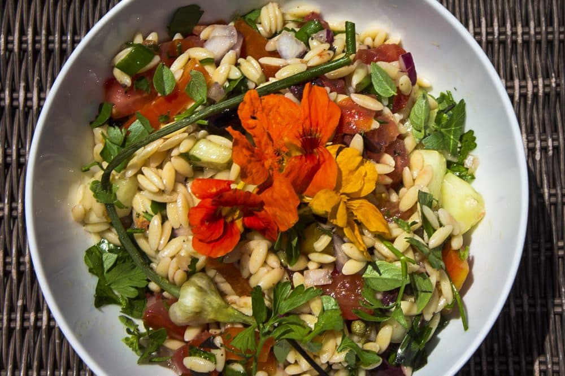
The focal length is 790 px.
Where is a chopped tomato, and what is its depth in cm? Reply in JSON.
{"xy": [172, 98], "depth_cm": 32.0}
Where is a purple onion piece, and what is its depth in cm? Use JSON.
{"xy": [339, 253], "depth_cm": 31.4}
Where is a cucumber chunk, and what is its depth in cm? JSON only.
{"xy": [461, 201], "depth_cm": 32.9}
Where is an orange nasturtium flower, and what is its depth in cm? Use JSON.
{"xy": [286, 148], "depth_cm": 29.4}
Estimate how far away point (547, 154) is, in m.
0.376
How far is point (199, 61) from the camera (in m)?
0.324
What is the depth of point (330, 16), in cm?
34.1
